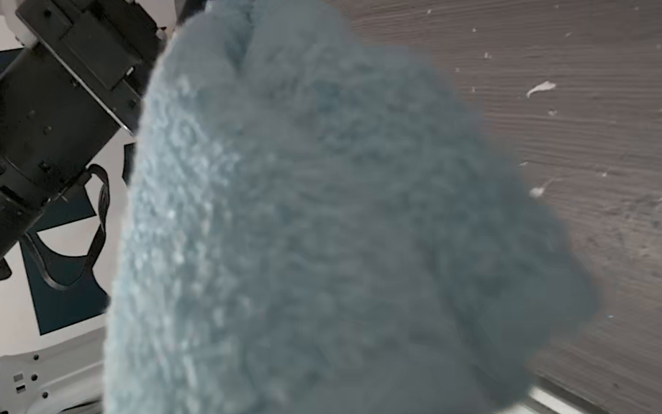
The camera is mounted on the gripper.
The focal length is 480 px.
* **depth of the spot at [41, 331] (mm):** 709
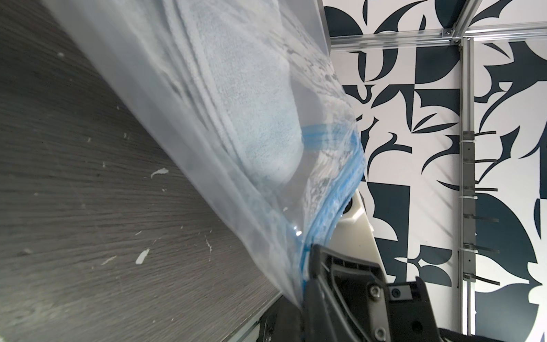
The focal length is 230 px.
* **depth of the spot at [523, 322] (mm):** 545
